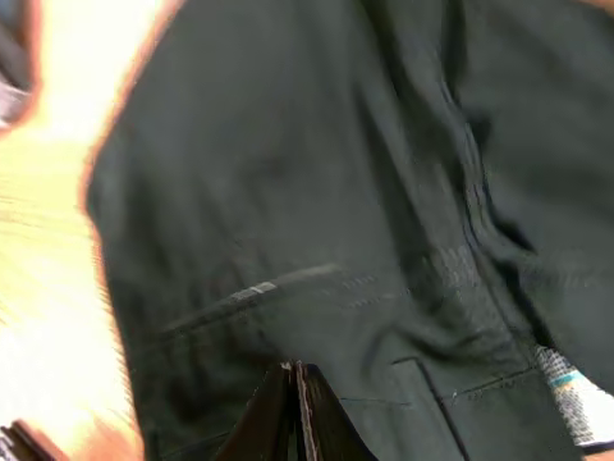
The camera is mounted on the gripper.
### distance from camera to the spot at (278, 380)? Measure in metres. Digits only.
0.080

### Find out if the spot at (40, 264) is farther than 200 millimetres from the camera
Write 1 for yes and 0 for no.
1

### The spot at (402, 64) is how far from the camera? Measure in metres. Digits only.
0.178

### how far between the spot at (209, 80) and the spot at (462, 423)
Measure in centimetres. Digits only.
22.5

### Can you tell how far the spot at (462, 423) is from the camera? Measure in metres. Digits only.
0.182

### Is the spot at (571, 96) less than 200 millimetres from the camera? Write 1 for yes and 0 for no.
1

